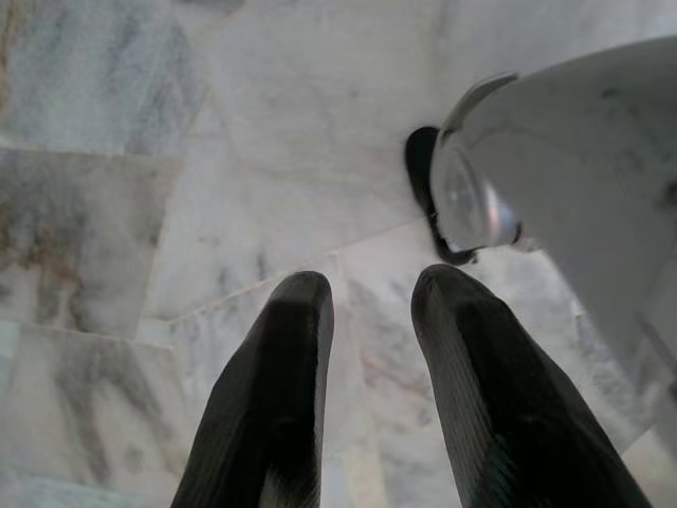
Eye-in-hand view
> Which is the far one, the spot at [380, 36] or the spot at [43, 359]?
The spot at [43, 359] is further away.
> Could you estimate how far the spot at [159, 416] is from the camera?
About 81.1 centimetres.
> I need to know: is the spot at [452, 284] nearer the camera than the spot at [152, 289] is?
Yes.
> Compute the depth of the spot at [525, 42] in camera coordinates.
Somewhere near 57.3 centimetres.
